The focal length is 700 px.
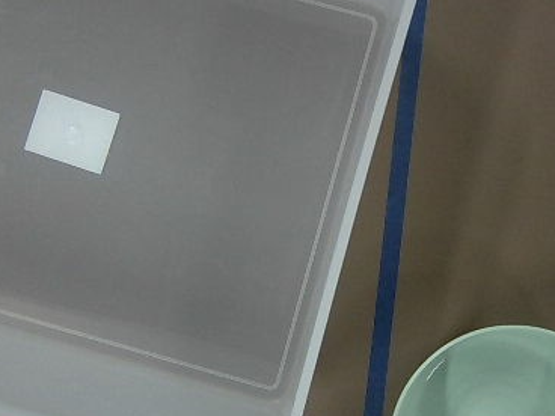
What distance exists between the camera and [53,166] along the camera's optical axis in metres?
0.394

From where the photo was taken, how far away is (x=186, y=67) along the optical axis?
385 millimetres

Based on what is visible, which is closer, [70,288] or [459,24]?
[459,24]

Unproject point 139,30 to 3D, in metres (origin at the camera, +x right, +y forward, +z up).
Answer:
(-0.075, 0.388, 0.097)

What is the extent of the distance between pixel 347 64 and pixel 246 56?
5.5 cm

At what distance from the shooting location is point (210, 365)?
38.5 cm

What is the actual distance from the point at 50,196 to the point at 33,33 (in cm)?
9.0

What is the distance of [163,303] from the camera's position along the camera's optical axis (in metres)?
0.387

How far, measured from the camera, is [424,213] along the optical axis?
372mm

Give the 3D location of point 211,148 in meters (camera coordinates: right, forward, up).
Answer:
(-0.035, 0.384, 0.032)

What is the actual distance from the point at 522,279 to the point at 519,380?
5.4 centimetres

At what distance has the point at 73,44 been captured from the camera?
1.286 feet

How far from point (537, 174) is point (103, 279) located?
24.1 centimetres

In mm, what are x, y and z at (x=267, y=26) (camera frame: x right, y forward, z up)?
(-5, 380, 98)

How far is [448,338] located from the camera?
14.66 inches

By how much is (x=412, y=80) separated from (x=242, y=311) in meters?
0.155

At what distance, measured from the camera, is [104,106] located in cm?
39.0

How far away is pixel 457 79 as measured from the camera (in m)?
0.369

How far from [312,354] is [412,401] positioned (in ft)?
0.340
